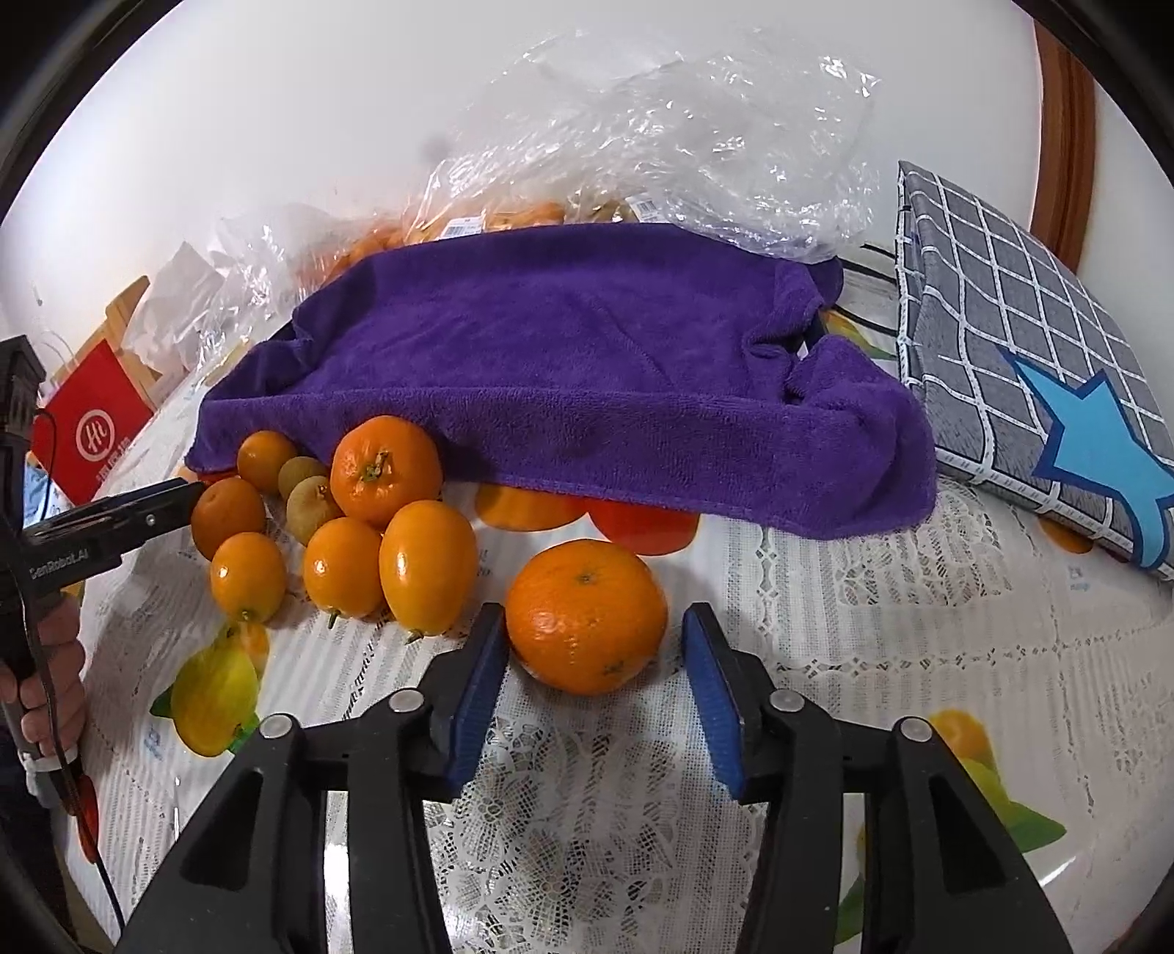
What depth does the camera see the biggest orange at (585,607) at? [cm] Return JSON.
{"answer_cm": 10.2}
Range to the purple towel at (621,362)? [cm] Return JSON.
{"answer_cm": 20.4}
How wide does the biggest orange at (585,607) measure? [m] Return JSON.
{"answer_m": 0.039}
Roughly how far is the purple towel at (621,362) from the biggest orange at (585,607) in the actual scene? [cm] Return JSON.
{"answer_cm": 13.6}
